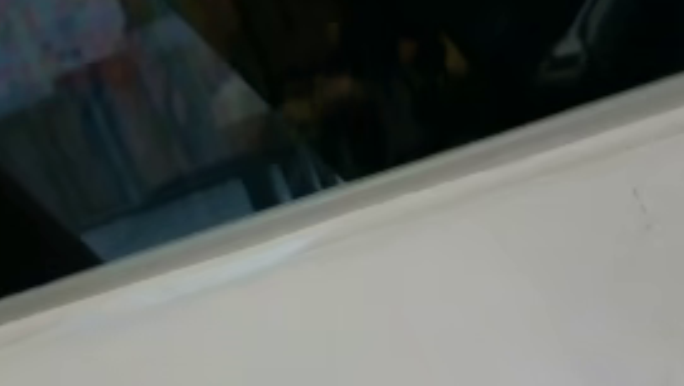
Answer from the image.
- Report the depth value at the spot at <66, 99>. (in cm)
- 62 cm
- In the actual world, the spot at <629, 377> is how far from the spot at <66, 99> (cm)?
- 48 cm
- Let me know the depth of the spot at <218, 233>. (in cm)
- 64 cm
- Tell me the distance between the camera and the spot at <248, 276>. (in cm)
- 61 cm
